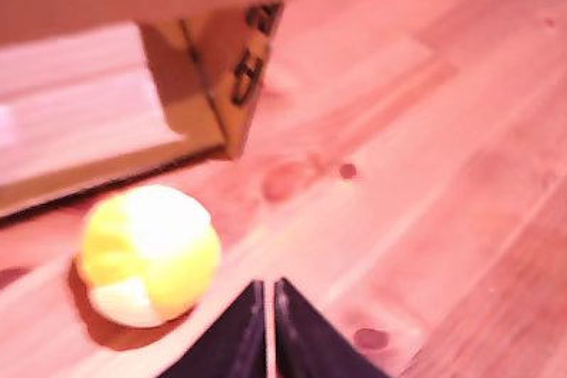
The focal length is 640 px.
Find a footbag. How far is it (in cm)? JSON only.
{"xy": [150, 254], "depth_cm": 24.5}
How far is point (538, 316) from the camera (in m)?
0.319
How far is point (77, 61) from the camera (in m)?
0.314
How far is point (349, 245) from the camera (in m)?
0.324
